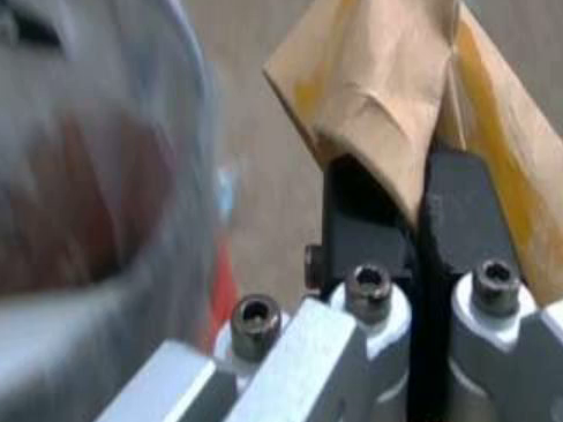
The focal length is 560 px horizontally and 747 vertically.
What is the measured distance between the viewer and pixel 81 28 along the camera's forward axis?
1.228 ft

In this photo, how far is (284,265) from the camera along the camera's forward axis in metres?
0.763

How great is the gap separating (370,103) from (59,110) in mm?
339

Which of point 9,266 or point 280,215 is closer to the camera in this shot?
point 9,266

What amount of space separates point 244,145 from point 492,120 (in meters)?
0.746

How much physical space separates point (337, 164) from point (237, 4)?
1000 millimetres

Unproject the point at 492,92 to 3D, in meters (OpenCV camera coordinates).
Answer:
(0.051, -0.022, 0.132)

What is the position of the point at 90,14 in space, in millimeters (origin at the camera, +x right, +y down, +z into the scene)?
(-122, -96, 370)

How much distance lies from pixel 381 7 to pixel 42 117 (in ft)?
1.121

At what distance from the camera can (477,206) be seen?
0.355 ft

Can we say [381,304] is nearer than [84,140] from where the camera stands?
Yes

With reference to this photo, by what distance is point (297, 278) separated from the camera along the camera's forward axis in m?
0.753

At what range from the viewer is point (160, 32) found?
0.349 metres

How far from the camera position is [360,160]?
11.0 cm

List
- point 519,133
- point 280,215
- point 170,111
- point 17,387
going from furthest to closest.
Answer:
point 280,215 > point 170,111 > point 17,387 > point 519,133

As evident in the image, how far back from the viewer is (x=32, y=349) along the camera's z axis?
253mm

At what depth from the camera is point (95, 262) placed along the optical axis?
0.434m

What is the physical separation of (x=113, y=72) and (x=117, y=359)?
167mm

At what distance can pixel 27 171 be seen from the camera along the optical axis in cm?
41.3

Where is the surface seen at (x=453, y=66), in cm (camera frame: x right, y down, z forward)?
(4.1, -2.6, 13.0)

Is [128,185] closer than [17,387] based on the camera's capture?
No

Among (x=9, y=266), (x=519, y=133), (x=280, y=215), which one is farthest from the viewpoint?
(x=280, y=215)

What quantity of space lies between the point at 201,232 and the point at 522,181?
193 mm
